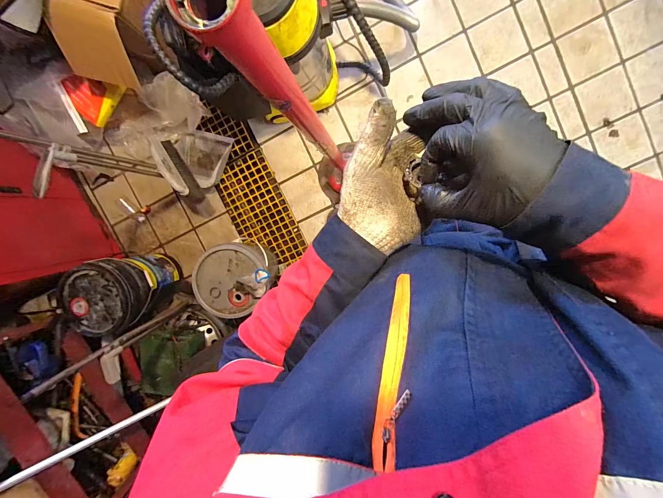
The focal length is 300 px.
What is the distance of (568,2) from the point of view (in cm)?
128.1

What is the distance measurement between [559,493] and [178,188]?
54.01 inches

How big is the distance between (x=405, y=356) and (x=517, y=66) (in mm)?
1634

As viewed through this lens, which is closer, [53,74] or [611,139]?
[53,74]

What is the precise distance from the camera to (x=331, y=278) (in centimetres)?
33.2

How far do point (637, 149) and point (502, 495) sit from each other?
1842 millimetres

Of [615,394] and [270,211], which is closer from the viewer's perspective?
[615,394]

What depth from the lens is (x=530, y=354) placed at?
0.676 ft

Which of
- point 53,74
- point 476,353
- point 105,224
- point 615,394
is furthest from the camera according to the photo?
point 105,224

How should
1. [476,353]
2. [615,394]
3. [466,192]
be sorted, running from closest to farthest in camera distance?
[615,394] → [476,353] → [466,192]

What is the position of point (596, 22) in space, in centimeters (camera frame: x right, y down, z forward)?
(114.6, -98.1, 129.2)

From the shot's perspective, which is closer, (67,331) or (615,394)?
(615,394)

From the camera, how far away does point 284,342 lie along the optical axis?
1.152 ft

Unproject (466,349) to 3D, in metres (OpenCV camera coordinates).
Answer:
(0.101, 0.076, 0.225)

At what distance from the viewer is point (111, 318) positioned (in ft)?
4.15

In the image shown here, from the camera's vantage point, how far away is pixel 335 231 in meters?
0.33

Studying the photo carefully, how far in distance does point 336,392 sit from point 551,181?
0.21 meters

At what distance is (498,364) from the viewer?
0.659 ft

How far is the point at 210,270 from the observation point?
4.097ft

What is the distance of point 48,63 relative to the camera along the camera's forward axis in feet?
3.71

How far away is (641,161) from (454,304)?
5.661 feet

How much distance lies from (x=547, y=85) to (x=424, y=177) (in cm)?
152.0

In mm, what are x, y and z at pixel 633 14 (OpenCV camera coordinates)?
(1292, -1001, 1277)
